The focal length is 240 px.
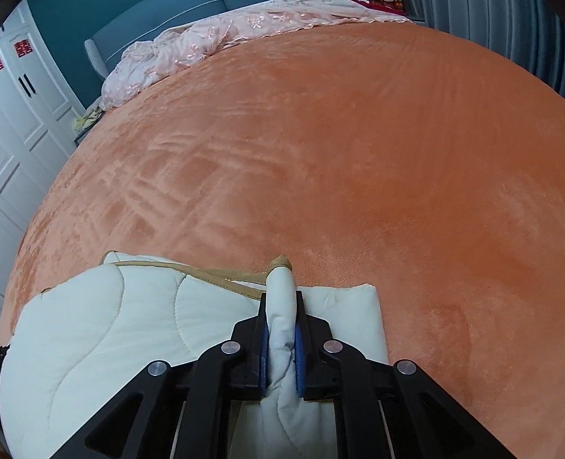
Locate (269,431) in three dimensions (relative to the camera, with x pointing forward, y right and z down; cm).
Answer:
(6.5, -0.5, 7.4)

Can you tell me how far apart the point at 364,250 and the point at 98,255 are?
10.24 inches

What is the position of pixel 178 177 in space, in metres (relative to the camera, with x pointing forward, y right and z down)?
(0.236, -0.112, -0.057)

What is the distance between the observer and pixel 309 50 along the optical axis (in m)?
0.458

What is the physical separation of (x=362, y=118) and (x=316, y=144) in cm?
6.4

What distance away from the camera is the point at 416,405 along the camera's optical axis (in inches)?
1.80

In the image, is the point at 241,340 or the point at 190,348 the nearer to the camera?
the point at 241,340

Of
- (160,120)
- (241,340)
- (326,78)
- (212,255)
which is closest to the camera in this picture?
(241,340)

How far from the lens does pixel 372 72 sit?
0.299 meters

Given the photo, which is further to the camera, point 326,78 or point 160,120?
point 160,120

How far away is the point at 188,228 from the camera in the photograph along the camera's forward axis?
0.603ft

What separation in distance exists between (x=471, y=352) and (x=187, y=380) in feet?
0.431

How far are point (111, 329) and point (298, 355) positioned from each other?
130 mm

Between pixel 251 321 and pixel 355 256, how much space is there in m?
0.072

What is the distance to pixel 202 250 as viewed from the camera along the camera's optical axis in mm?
165

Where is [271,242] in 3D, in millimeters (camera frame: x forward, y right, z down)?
(154, -7, 9)

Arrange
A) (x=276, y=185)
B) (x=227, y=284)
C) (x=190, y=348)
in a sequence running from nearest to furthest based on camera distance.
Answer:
(x=190, y=348), (x=227, y=284), (x=276, y=185)

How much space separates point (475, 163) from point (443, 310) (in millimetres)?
138

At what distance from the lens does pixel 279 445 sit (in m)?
0.062

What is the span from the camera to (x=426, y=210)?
0.138 meters

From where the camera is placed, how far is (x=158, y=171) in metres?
0.260

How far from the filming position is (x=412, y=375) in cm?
5.8

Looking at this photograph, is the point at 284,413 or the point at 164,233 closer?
the point at 284,413
